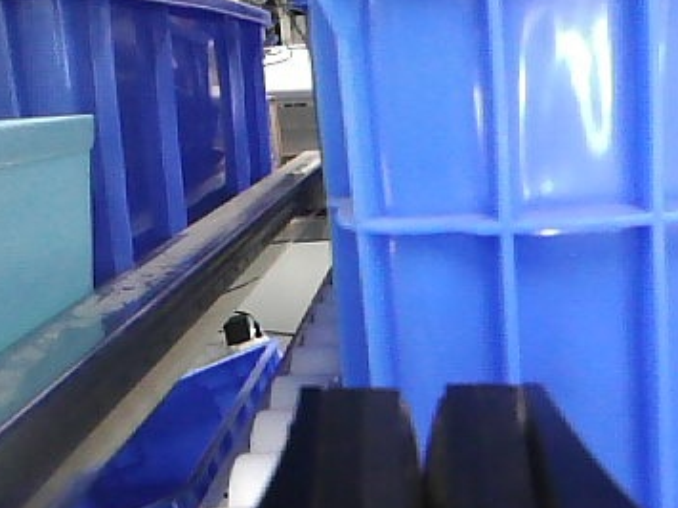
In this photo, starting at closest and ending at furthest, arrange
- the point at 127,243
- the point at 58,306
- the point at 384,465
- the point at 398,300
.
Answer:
1. the point at 384,465
2. the point at 398,300
3. the point at 58,306
4. the point at 127,243

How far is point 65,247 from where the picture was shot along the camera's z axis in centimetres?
45.4

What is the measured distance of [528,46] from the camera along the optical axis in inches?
7.89

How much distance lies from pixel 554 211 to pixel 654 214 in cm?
2.2

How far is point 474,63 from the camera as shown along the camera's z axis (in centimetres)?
20.3

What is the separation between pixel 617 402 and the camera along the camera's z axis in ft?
0.73

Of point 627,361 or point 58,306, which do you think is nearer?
point 627,361

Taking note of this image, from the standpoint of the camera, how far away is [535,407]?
0.11 metres

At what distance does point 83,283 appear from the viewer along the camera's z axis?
0.47 m

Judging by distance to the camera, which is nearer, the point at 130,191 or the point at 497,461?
the point at 497,461

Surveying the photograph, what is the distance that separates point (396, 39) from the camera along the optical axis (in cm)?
20.6

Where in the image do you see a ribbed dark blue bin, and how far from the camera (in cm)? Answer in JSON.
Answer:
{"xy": [667, 167], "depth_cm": 20.1}

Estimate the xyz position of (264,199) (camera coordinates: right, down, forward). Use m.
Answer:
(-0.060, -0.044, 0.764)

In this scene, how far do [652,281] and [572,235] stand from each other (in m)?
0.02

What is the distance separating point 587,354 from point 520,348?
0.02 meters

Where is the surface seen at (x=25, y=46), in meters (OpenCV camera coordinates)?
(-0.156, -0.105, 0.485)

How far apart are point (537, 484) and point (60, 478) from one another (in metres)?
0.30

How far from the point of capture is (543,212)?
209mm
